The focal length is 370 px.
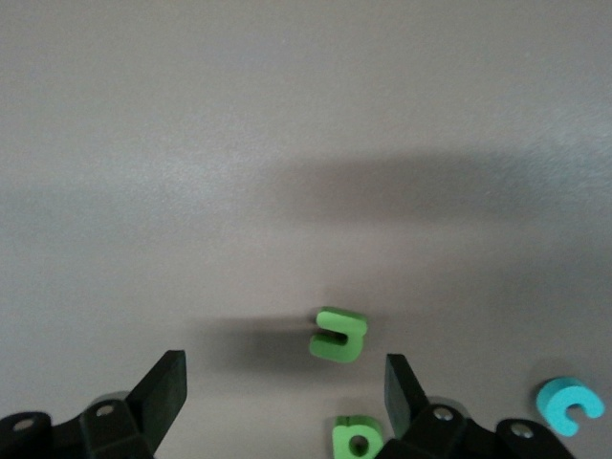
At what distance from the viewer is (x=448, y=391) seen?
0.590 feet

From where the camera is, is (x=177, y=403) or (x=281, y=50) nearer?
(x=177, y=403)

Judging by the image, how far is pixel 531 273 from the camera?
169 millimetres

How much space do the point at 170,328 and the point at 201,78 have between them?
4.77 inches

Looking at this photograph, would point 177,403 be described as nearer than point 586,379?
Yes

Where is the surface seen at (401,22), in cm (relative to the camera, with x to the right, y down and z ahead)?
(4.0, -9.1, 15.8)

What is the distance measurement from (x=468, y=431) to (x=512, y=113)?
0.130 metres

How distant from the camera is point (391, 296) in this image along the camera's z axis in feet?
0.576

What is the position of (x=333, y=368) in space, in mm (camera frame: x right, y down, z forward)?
(12, 67, 183)

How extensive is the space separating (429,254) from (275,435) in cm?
12.0

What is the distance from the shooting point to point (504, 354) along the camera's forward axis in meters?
0.175

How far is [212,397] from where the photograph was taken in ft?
0.620

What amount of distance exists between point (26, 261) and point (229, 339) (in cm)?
11.0

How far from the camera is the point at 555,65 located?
0.156 metres

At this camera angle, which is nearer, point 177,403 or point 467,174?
point 177,403

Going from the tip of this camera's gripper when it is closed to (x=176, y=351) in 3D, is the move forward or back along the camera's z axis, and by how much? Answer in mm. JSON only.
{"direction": "back", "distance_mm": 19}

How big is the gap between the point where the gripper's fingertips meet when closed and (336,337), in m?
0.031

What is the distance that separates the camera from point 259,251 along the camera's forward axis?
0.177 metres

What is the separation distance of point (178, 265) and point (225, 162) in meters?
0.055

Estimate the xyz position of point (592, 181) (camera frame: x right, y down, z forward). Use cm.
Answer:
(12.5, -2.3, 16.2)

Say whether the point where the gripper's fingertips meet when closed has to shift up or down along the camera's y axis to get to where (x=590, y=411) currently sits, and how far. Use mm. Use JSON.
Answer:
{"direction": "down", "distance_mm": 19}

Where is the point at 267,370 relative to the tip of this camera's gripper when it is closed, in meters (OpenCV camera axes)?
(-0.011, 0.006, 0.021)

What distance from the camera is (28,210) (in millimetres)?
182

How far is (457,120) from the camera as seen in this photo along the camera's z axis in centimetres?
16.2

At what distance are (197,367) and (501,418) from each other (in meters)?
0.153
